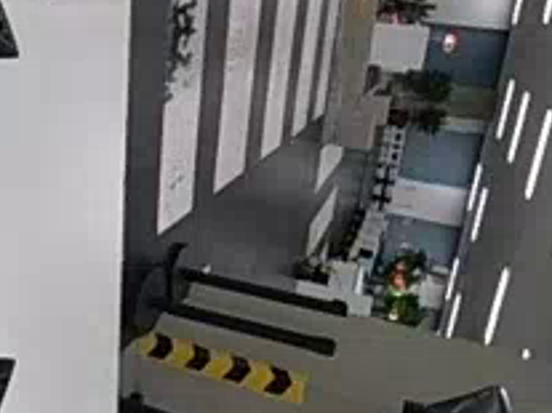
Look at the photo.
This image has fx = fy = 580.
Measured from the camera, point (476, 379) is 2.75 m away.
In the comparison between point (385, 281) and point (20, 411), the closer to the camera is point (20, 411).
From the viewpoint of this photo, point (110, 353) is 0.71 m away.
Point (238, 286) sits 2.92 m from the camera.
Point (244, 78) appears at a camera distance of 3.42 m.
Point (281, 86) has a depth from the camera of 4.35 m.
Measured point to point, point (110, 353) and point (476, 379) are 2.41 m apart.
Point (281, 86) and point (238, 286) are 1.95 m apart.
